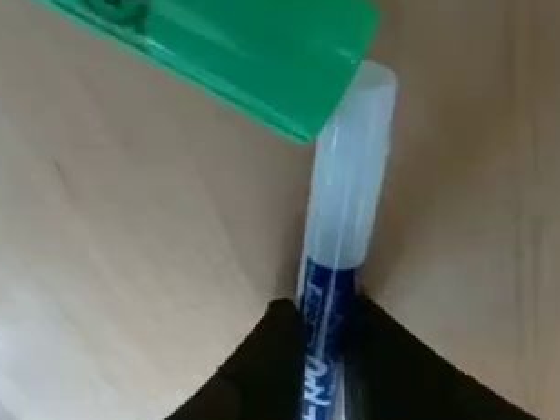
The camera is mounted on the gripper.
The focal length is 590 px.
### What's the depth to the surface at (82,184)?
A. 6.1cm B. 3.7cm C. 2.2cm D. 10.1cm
D. 10.1cm

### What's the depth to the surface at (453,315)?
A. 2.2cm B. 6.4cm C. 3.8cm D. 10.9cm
D. 10.9cm

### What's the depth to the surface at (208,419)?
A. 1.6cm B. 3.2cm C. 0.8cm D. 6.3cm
D. 6.3cm

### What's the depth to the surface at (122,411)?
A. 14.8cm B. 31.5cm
A. 14.8cm

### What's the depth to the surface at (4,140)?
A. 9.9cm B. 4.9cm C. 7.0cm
A. 9.9cm

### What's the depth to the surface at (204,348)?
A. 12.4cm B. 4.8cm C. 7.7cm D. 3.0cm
A. 12.4cm

